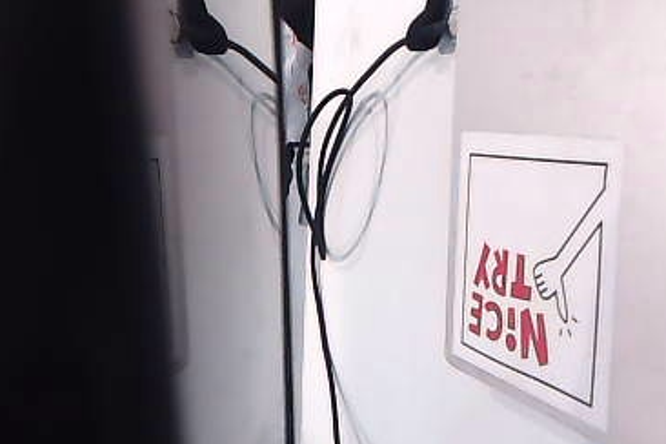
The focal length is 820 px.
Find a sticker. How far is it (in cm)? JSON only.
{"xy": [535, 242], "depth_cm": 28.7}
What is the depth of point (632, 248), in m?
0.24
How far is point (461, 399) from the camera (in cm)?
36.9
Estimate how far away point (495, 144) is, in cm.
30.9
